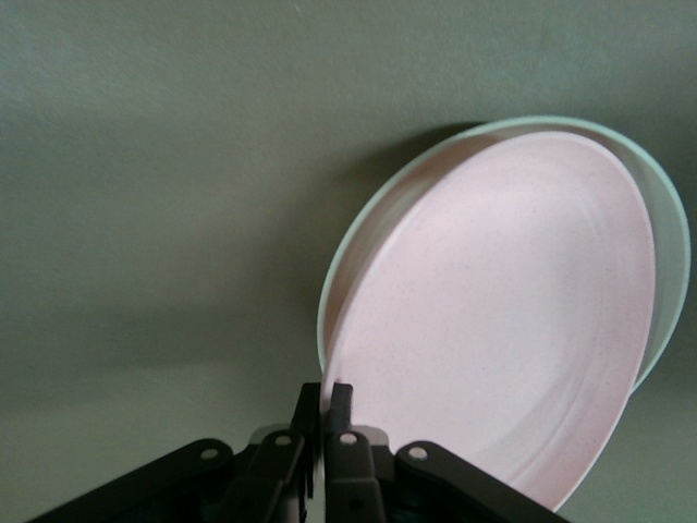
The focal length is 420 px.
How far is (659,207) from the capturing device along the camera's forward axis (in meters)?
0.23

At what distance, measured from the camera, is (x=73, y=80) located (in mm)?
170

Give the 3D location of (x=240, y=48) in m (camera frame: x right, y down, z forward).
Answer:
(-0.047, -0.091, 0.175)

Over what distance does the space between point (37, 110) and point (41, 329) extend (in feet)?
0.34

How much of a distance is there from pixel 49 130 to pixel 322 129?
114 millimetres

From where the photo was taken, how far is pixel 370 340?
0.537 ft

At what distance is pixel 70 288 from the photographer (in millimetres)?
199

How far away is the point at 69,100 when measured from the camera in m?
0.17

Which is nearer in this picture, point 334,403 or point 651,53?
point 334,403

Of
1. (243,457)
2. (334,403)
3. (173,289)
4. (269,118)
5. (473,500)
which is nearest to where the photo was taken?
(473,500)

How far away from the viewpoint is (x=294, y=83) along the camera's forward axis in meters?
0.18

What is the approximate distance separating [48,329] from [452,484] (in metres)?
0.20

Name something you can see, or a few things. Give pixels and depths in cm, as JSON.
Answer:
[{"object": "pink plate", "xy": [512, 316], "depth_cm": 19.2}]

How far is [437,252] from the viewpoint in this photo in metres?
0.17

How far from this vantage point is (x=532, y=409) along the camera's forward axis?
21.1cm

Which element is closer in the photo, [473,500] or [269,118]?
[473,500]

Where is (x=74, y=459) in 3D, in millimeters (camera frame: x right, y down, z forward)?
(-154, 107, 232)

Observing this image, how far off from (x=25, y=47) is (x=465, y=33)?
0.590 feet
